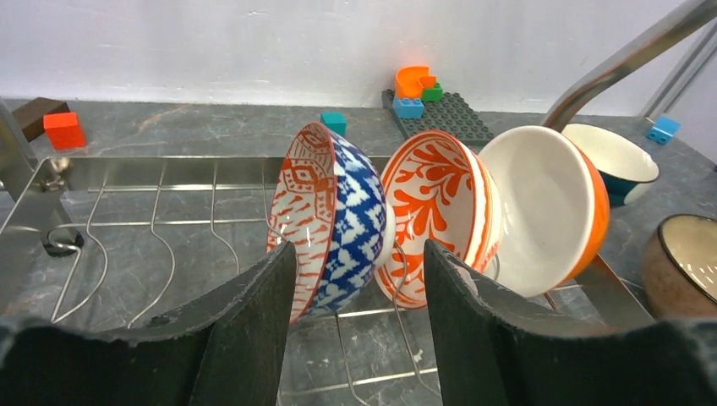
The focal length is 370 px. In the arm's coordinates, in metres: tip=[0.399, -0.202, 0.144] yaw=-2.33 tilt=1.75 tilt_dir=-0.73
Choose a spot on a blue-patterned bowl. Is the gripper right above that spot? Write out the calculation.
Blue-patterned bowl: at (339, 205)
Where the gripper would land: (326, 388)
Offset right in the image ≈ -0.010 m (measured in the arm's xy plane; from this camera angle, the point appears right of the landing spot)
Offset up in the image ≈ 0.024 m
Image right, in the arm's axes = (cos(yaw), sin(yaw)) = (cos(-2.33), sin(-2.33)) = (-0.688, -0.725)
Image up, in the arm's axes = (-sin(yaw), cos(yaw)) = (0.725, -0.688)
Move = offset right × image right + offset up × image up = -0.010 × (-0.688, -0.725) + 0.024 × (0.725, -0.688) = (0.024, -0.009) m
Target = tip + move = (0.399, -0.202) + (0.024, -0.009) = (0.423, -0.211) m
Length of the move = √(0.024² + (-0.009)²) = 0.026 m
Lined up (within 0.02 m)? 0.026 ≥ 0.02, so no
